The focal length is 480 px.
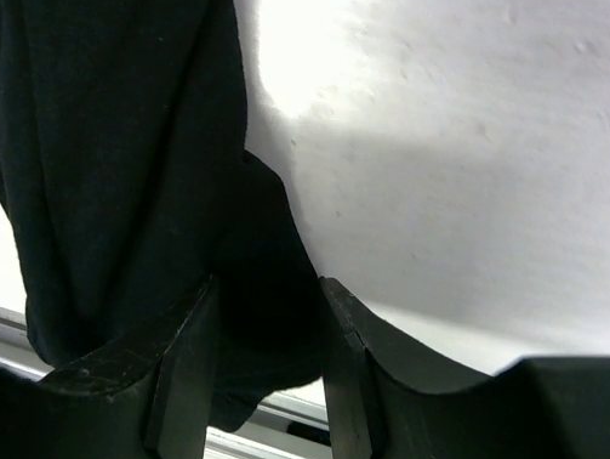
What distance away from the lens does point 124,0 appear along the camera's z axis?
0.107 meters

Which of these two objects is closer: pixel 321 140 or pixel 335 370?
pixel 335 370

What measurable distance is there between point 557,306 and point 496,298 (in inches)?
0.66

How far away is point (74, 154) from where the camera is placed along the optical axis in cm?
12.5

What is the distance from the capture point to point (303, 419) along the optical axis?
203mm

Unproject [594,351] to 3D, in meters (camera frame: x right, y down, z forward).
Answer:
(0.088, 0.037, 0.151)

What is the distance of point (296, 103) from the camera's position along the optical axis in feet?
0.419

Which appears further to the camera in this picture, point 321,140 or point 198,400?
point 321,140

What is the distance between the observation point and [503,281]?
0.145 metres

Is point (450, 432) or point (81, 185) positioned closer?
point (450, 432)

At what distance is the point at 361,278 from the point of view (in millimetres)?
155

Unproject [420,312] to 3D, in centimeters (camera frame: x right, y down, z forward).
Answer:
(3.7, 2.7, 15.7)

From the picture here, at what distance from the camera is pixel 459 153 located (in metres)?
0.127

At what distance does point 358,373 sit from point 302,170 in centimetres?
7.3

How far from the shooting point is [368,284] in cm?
15.5

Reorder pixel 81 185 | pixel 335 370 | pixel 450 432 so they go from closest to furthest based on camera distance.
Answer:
pixel 450 432 → pixel 335 370 → pixel 81 185

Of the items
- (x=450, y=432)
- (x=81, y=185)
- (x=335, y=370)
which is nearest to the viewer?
(x=450, y=432)

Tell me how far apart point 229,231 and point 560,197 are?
9.1 cm

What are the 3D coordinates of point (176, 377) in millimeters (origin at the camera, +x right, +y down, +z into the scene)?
(-23, 27, 86)

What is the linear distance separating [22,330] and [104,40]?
168 mm

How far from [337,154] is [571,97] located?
2.25 inches

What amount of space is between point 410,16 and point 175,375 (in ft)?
0.306

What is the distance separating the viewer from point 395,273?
15.1 cm
